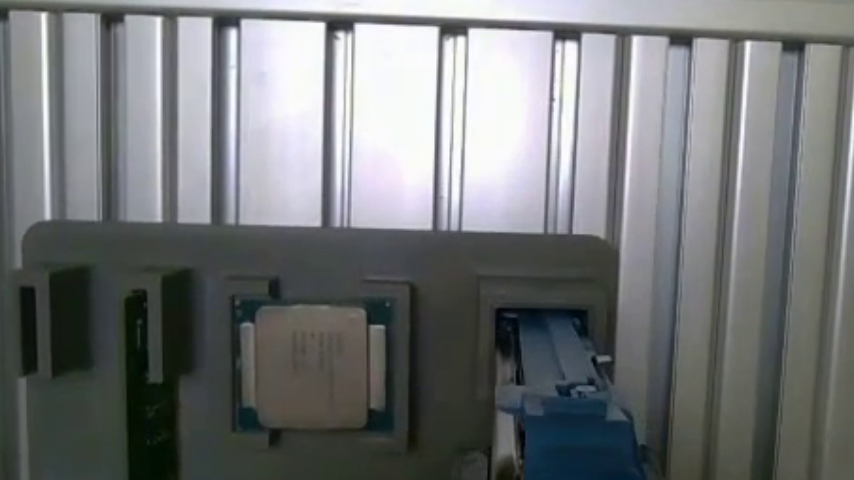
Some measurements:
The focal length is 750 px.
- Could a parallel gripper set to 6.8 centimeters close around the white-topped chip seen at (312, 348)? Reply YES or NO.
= YES
